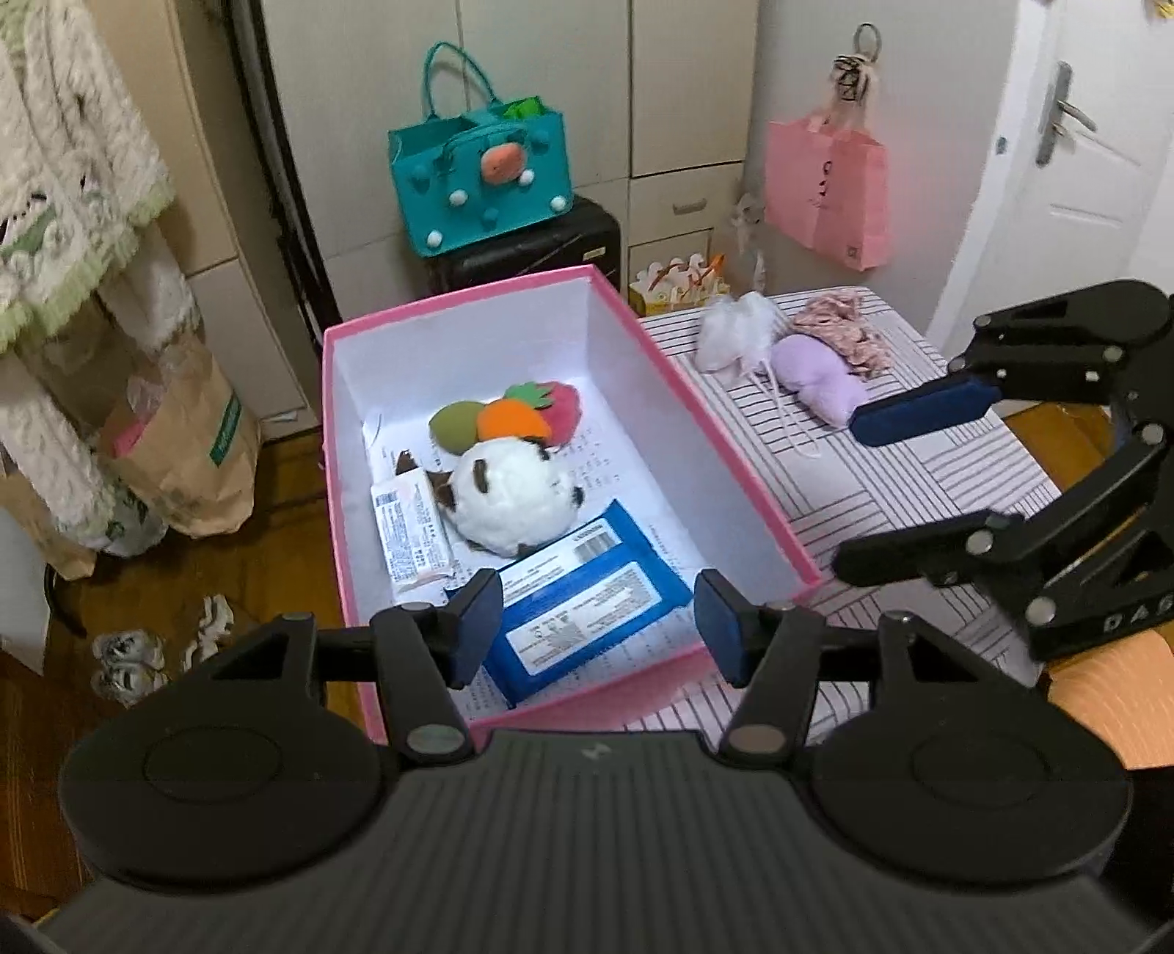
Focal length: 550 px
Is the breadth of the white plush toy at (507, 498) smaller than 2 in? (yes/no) No.
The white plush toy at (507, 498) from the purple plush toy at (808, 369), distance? ~11.1 in.
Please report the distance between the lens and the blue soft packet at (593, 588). ~12.5 in.
